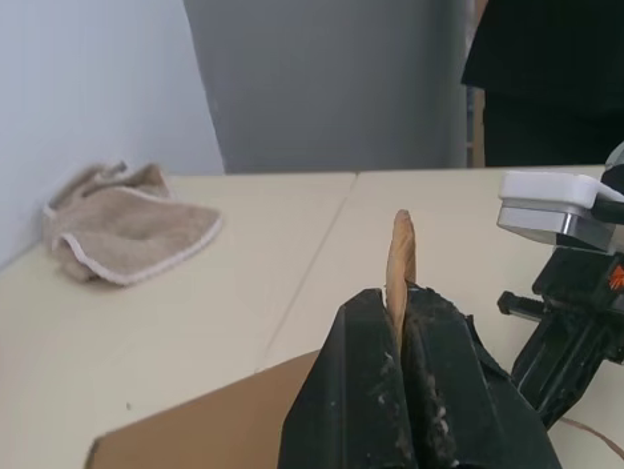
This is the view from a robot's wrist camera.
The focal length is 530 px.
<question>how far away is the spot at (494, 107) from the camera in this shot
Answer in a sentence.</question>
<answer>It's 95.1 cm away.</answer>
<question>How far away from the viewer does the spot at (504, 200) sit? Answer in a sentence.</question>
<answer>The spot at (504, 200) sits about 22.2 cm away.</answer>
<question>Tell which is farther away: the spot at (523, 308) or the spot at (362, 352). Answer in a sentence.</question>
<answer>The more distant is the spot at (523, 308).</answer>
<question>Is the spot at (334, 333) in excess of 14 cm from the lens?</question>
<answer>No.</answer>
